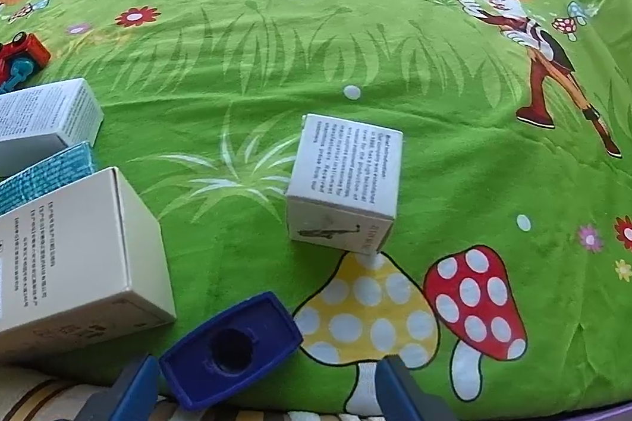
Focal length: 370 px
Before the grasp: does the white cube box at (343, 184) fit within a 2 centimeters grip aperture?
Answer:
No.
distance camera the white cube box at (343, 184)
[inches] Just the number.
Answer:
5.0
